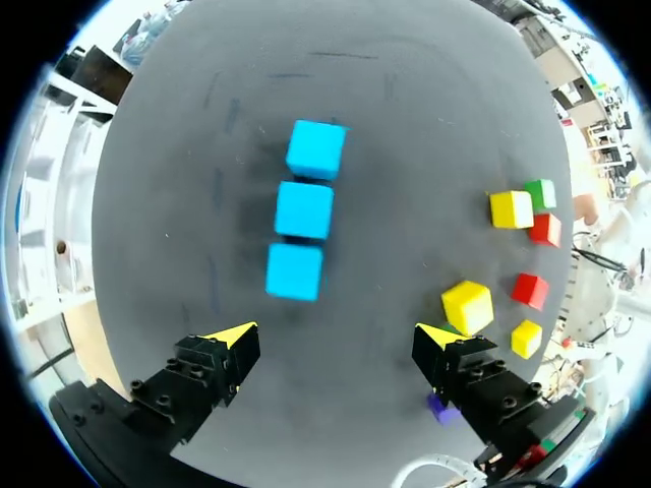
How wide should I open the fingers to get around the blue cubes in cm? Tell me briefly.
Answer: My estimate is 3 centimetres.
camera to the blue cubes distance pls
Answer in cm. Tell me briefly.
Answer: Roughly 12 centimetres from the viewpoint.
